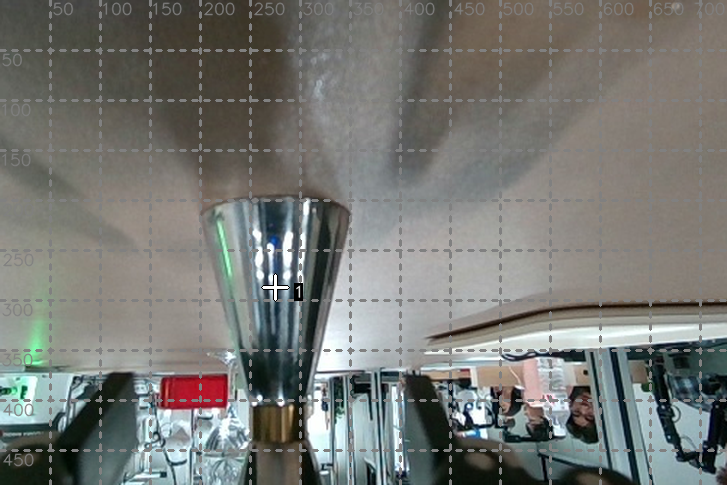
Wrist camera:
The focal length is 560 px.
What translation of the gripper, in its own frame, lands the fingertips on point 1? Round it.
0 in right, 2 in up and 1 in back to reach point 1.
